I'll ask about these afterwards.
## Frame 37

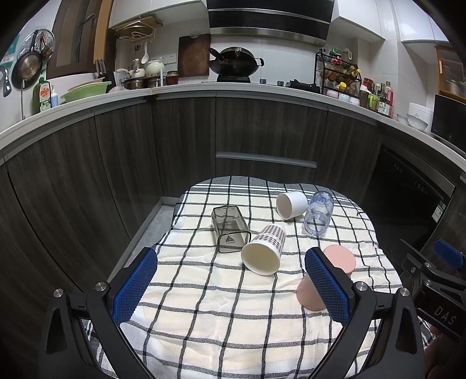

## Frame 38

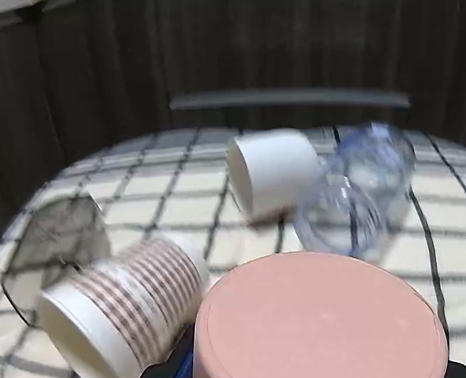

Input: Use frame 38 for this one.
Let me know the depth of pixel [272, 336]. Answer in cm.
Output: 7.2 centimetres
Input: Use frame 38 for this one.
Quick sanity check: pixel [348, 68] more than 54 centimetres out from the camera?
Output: yes
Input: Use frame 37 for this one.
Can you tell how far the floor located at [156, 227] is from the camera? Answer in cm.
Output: 104.6 centimetres
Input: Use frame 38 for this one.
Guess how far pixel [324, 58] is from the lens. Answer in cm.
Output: 76.3 centimetres
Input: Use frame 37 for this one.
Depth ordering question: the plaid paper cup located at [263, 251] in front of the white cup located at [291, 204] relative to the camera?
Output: yes
